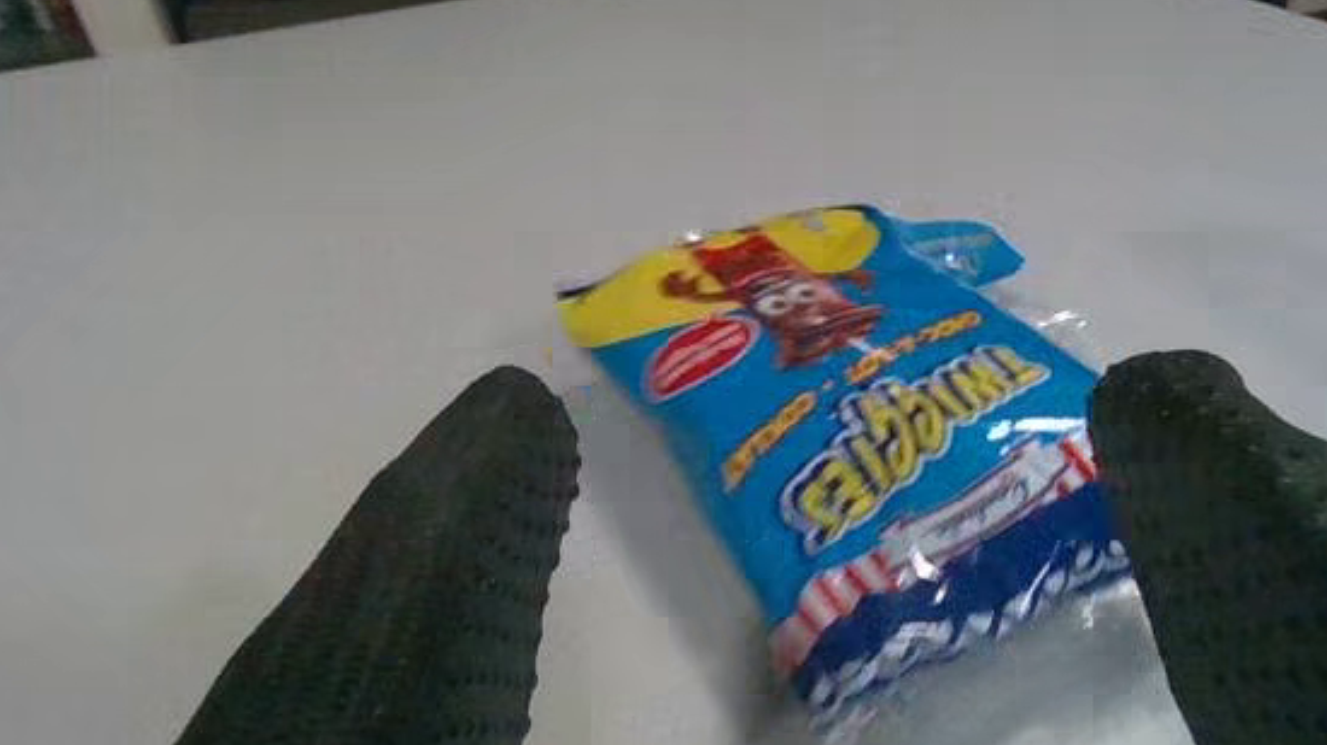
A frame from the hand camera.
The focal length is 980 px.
the snack packet grip opening: 3.5 inches
the snack packet camera distance: 8.1 inches
